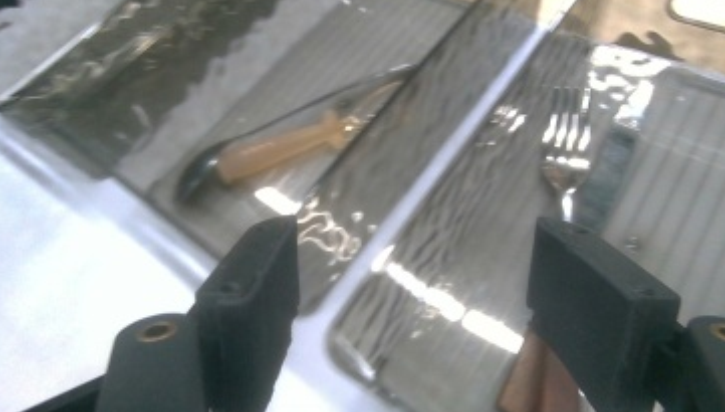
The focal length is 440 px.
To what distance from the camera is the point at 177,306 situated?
250mm

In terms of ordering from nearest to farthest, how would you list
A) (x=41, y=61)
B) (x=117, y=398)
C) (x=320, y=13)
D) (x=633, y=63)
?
(x=117, y=398)
(x=633, y=63)
(x=320, y=13)
(x=41, y=61)

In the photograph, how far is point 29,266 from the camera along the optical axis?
0.285m

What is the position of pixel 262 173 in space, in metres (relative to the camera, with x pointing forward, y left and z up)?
(0.282, 0.064, 0.020)

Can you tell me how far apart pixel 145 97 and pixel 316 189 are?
0.168 metres

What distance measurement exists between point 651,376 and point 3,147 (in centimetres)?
43.5

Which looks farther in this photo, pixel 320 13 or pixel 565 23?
pixel 320 13

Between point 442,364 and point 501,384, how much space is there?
0.028 meters

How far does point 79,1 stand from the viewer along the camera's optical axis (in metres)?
0.386

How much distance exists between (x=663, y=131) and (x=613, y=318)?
222 millimetres

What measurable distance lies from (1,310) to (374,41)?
0.989 ft

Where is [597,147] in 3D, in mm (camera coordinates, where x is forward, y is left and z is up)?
(244, -134, 33)

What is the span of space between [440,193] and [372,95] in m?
0.146

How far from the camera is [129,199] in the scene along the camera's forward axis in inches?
11.67

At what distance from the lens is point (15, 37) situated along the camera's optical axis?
0.358m

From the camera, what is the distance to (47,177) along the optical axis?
1.057 feet

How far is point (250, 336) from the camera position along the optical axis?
0.228ft

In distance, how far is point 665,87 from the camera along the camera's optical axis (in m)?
0.256

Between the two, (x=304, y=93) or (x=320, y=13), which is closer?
(x=304, y=93)

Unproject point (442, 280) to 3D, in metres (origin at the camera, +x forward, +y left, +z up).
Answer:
(0.224, -0.042, -0.039)

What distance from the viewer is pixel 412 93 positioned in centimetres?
20.4

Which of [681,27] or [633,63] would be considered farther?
[633,63]

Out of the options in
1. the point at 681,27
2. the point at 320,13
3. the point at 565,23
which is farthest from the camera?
the point at 320,13
